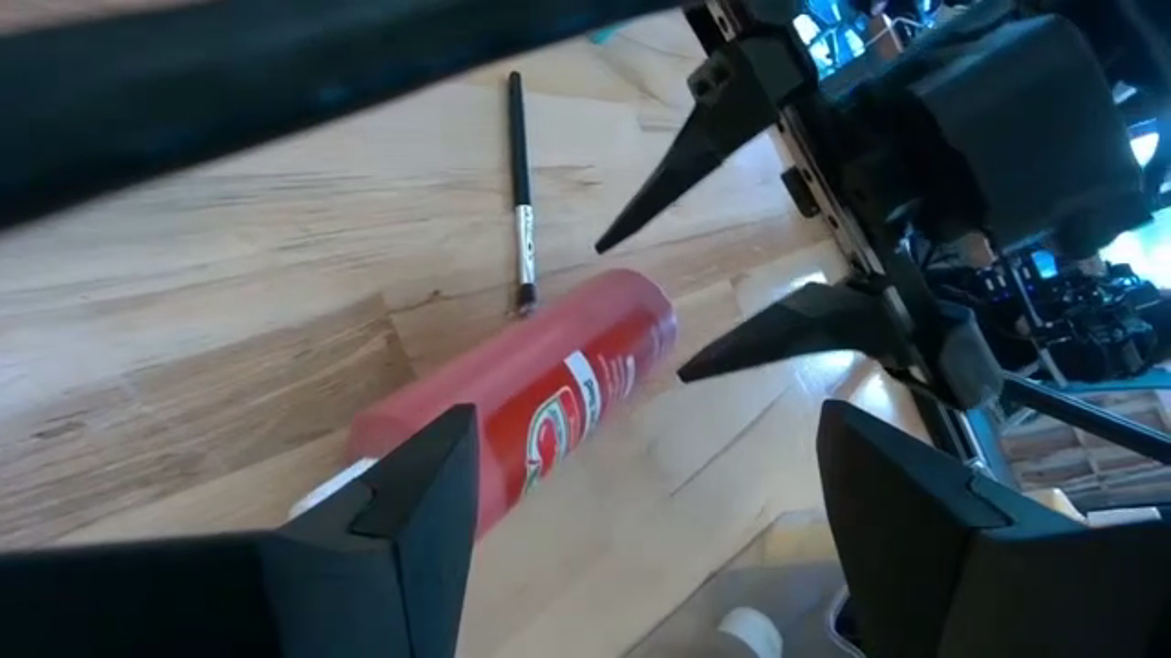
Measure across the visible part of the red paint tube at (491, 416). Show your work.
Actual span ≈ 4.6 cm
Opposite edges: (455, 359), (534, 484)
Span in the image = sqrt((534 - 455)^2 + (484 - 359)^2) = 148 px
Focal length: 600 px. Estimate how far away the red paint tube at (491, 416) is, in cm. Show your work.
Depth = focal length * actual span / span in the image = 600 * 4.6 / 148 = 18.6 cm
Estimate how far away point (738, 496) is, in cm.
34.0
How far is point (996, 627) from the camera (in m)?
0.059
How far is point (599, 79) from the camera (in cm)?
37.7
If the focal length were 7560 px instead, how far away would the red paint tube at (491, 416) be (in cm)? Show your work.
Depth = focal length * actual span / span in the image = 7560 * 4.6 / 148 = 235.0 cm
